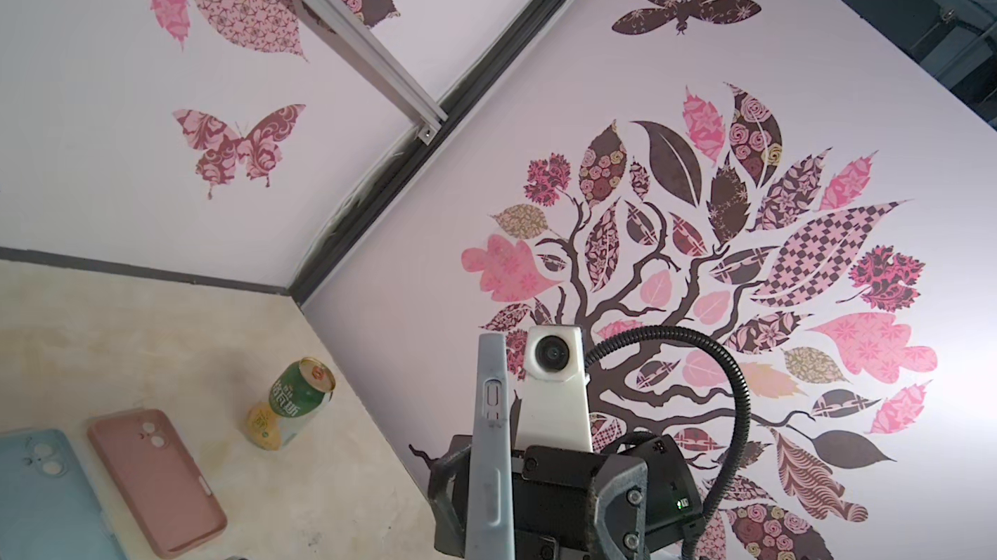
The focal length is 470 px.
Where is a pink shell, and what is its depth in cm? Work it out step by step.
Pixel: (156, 479)
Edge pixels: (120, 413), (197, 546)
Apparent size = √((197 − 120)² + (546 − 413)²) = 154 px
Physical size ≈ 15.5 cm
Depth = focal length × physical size ÷ apparent size = 470 × 15.5 ÷ 154 = 47.3 cm
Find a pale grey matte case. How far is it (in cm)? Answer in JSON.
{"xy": [490, 472], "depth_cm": 12.1}
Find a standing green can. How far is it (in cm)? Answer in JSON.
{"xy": [292, 402], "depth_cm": 58.1}
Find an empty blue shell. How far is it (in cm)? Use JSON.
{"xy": [40, 520], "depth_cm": 38.1}
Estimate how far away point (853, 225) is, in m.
0.688
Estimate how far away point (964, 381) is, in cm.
64.3
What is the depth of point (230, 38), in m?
0.561
